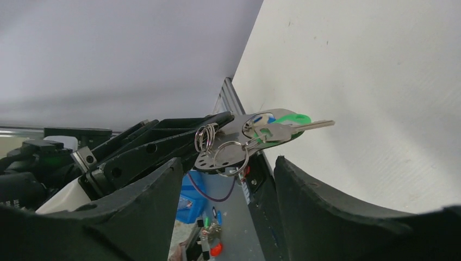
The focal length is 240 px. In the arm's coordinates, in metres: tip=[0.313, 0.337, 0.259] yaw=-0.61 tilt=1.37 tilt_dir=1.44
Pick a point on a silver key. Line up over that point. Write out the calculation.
Silver key: at (274, 132)
Where the gripper would land: (442, 164)
Offset right in the image ≈ -0.013 m
Offset up in the image ≈ 0.022 m
Image right, in the arm's axes = (cos(yaw), sin(yaw)) = (cos(-0.61), sin(-0.61)) = (0.820, -0.573)
Image up, in the arm's axes = (-sin(yaw), cos(yaw)) = (0.573, 0.820)
Move = offset right * image right + offset up * image up = -0.013 * (0.820, -0.573) + 0.022 * (0.573, 0.820) = (0.002, 0.025) m
Goal = tip + move = (0.313, 0.337) + (0.002, 0.025) = (0.315, 0.362) m
Length of the move = sqrt(0.002^2 + 0.025^2) = 0.025 m
Already lined up (within 0.02 m)? 0.025 >= 0.02, so no
